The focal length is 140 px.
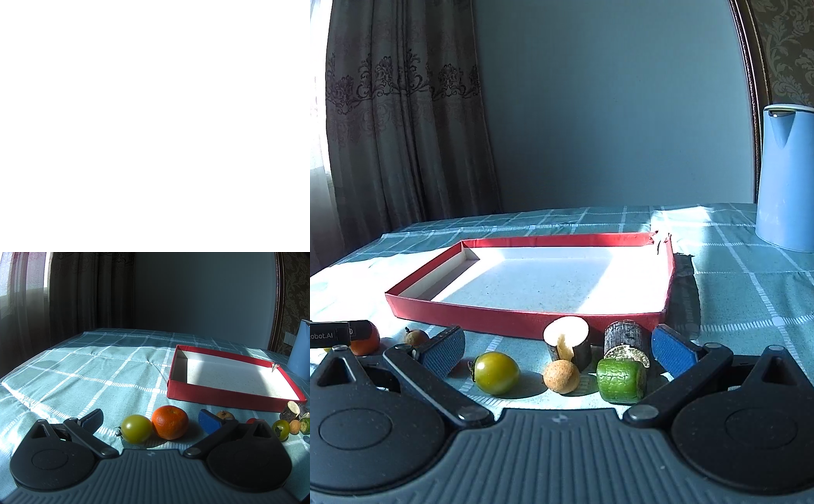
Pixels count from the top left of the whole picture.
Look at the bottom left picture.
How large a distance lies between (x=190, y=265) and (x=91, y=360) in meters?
1.144

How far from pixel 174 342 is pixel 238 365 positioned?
233 mm

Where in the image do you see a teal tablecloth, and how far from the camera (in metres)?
[108,372], 0.294 metres

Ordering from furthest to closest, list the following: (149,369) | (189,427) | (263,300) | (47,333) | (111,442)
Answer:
(263,300), (47,333), (149,369), (189,427), (111,442)

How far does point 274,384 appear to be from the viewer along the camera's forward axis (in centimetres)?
27.3

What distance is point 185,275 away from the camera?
3.171 ft

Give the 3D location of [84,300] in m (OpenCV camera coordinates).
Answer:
(-0.418, -0.461, 0.739)

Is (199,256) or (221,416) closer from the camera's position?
(221,416)

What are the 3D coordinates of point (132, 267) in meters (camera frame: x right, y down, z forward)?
(-0.173, -1.013, 1.069)

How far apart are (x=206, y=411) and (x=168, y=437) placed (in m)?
0.053

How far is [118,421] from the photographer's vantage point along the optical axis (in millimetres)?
179

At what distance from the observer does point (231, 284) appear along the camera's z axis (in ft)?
2.751

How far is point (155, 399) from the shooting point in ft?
0.738

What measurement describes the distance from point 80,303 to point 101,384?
29.92 inches

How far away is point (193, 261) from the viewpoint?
879mm

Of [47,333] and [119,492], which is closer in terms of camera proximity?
[119,492]

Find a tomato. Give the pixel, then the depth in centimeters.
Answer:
[137, 428], 14.1 centimeters

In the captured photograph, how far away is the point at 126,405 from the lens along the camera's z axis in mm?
209

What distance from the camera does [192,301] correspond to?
1045mm
